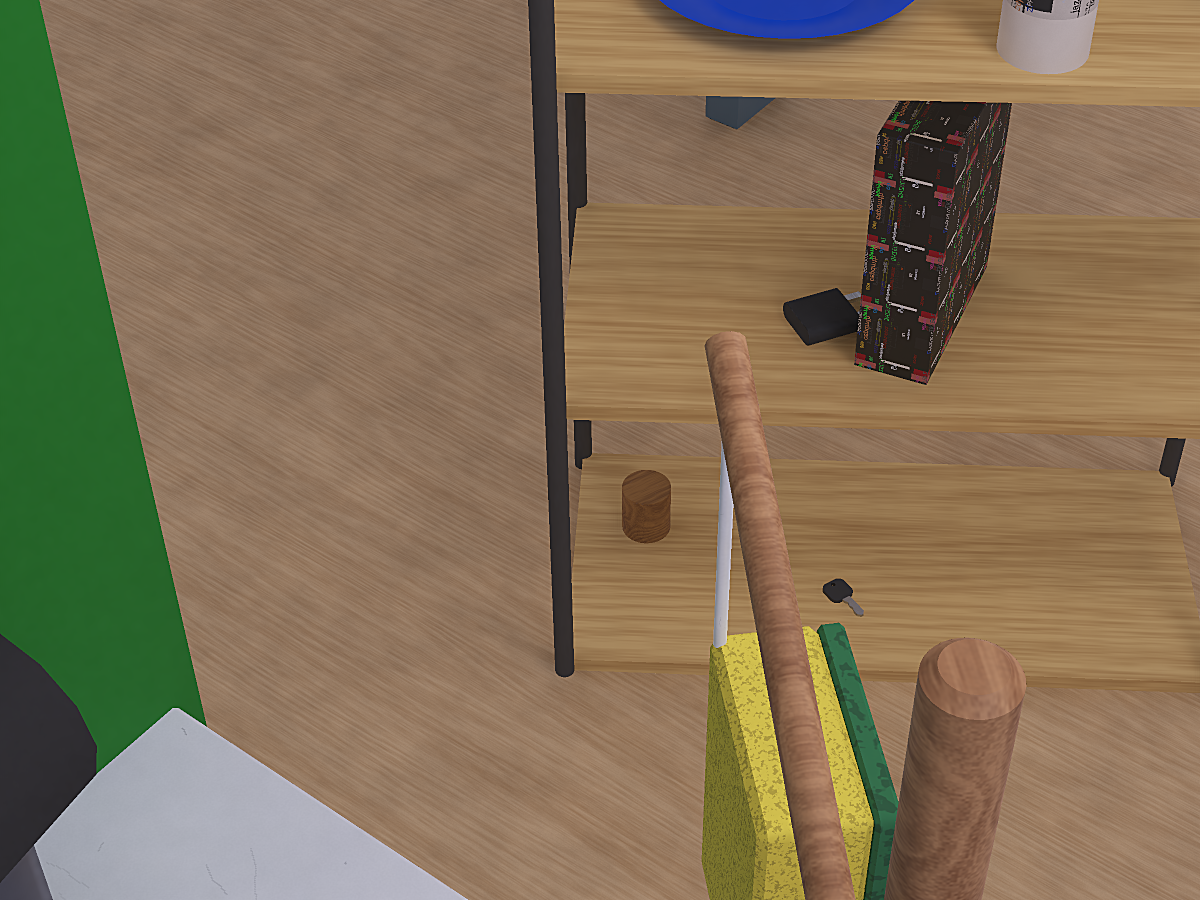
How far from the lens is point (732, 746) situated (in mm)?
433

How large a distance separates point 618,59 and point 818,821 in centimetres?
102.3

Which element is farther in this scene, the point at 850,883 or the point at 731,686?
the point at 731,686

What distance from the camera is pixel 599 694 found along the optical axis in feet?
5.55

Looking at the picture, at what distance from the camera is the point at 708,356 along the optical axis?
39.6 cm

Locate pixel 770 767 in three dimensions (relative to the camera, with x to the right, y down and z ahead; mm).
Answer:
(36, 67, 423)

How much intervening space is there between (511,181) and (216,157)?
338 millimetres

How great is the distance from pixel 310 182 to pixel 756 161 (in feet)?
1.63

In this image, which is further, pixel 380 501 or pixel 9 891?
pixel 380 501

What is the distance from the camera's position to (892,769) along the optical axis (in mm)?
1631

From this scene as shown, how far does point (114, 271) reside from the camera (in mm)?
2114

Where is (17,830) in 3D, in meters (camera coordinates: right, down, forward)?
(-0.140, 0.092, 0.485)

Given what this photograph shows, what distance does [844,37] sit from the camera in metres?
1.33

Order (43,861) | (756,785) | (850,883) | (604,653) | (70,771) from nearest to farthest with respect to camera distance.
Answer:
(850,883) → (756,785) → (70,771) → (43,861) → (604,653)

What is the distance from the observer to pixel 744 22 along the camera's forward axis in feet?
4.34

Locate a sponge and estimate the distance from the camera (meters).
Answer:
(754, 781), 0.420 meters

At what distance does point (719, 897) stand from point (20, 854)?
6.76 inches

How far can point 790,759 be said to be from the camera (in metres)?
0.35
